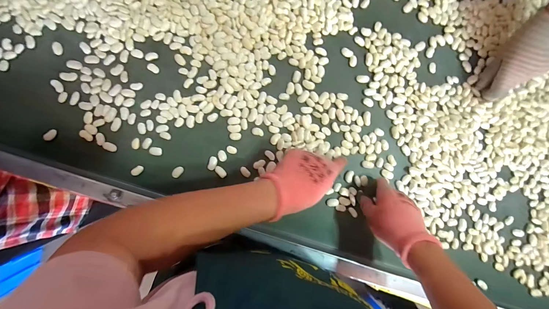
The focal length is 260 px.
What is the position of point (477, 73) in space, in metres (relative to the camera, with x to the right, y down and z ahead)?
(0.394, -0.157, 0.498)

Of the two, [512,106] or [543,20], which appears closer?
[543,20]

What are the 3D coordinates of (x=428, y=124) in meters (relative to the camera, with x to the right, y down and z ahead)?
(0.289, -0.056, 0.479)

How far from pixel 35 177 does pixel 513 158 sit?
2.843 feet

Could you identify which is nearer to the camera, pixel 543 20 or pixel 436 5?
pixel 543 20

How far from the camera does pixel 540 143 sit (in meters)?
0.49

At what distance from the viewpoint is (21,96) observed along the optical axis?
423 millimetres

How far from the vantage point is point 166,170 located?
0.44 meters

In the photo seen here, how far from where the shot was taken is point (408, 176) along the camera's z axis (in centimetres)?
47.8

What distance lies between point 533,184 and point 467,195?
0.14 metres

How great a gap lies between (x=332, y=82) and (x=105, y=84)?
40.0cm

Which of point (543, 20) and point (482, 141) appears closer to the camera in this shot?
point (543, 20)

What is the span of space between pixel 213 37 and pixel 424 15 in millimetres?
399

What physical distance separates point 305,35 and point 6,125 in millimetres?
528

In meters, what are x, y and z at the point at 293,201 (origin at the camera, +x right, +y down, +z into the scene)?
(0.026, 0.065, 0.356)

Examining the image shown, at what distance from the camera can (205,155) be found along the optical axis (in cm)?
45.2

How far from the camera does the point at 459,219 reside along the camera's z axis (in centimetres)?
48.2

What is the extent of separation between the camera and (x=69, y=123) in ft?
1.41

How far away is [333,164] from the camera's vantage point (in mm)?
389

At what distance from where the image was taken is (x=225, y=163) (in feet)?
1.49

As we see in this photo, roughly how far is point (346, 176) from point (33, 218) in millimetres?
583
